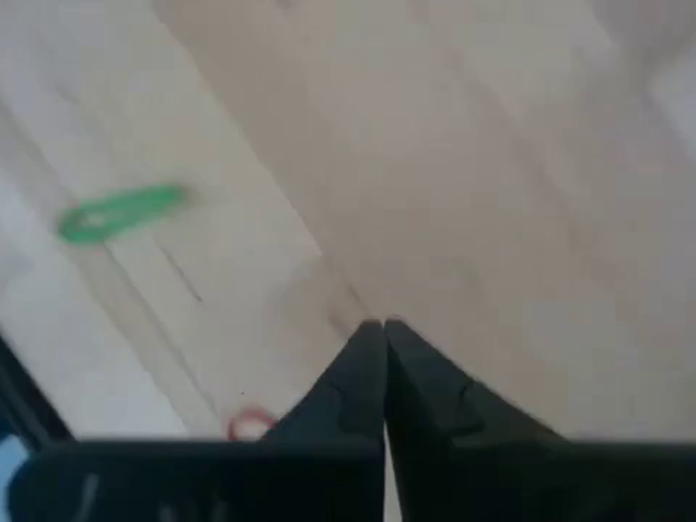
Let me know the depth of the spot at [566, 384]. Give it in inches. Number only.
7.8

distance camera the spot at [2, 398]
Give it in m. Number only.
0.261

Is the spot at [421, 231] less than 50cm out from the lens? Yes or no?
yes

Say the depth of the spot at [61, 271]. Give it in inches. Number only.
9.5

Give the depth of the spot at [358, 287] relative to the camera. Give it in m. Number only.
0.211

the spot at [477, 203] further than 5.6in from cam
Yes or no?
yes

